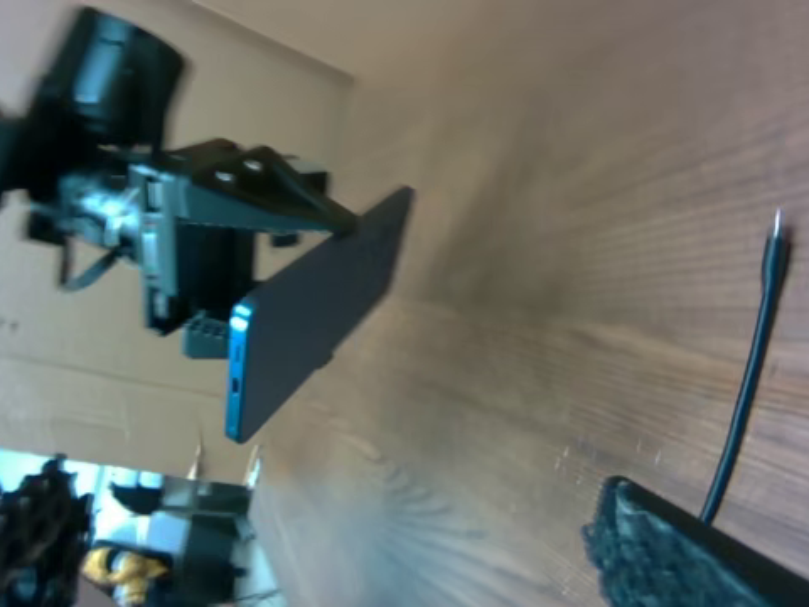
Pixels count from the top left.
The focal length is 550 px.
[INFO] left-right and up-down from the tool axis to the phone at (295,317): Left 2.3 cm / down 3.1 cm
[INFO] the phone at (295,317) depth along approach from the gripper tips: 13.5 cm
